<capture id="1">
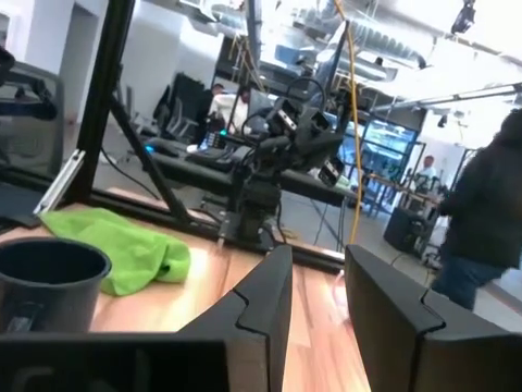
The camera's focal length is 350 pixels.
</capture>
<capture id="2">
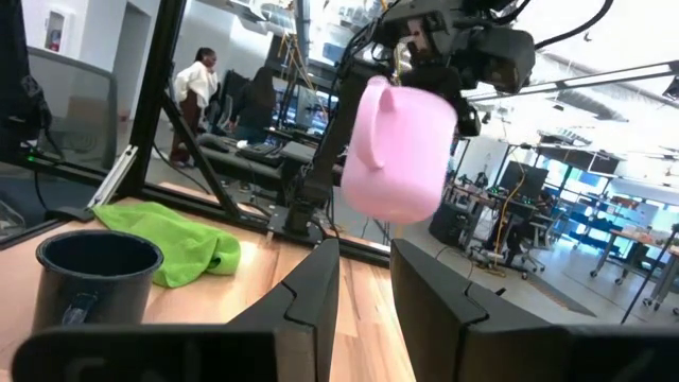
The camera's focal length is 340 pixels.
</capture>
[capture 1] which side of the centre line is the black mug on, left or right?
Left

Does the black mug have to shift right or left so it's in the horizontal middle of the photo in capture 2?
Right

